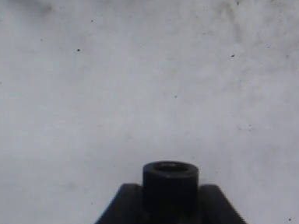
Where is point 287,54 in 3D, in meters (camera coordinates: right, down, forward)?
(0.103, -0.043, 0.279)

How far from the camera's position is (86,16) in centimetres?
26.5

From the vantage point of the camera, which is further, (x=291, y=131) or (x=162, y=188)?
(x=291, y=131)

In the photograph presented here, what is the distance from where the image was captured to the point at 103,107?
0.27 meters

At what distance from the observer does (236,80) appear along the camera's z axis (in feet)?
0.90

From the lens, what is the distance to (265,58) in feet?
0.91

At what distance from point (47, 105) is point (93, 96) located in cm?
3.1

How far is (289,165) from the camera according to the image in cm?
27.7

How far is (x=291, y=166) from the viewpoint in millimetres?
277

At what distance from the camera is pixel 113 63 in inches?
10.49

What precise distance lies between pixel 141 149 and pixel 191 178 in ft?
0.52

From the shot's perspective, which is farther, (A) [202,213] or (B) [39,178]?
(B) [39,178]

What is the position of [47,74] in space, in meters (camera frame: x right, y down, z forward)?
(-0.069, -0.025, 0.262)

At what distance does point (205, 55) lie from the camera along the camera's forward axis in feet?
0.90

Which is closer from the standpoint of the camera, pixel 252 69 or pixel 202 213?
pixel 202 213

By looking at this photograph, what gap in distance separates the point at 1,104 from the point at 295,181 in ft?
0.70

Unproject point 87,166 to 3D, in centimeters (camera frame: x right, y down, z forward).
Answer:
(-4.2, 3.7, 26.3)

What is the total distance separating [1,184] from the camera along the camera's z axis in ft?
0.84

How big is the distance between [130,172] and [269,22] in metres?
0.15

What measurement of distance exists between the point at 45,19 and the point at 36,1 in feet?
0.04

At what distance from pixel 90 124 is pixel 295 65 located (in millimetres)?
156
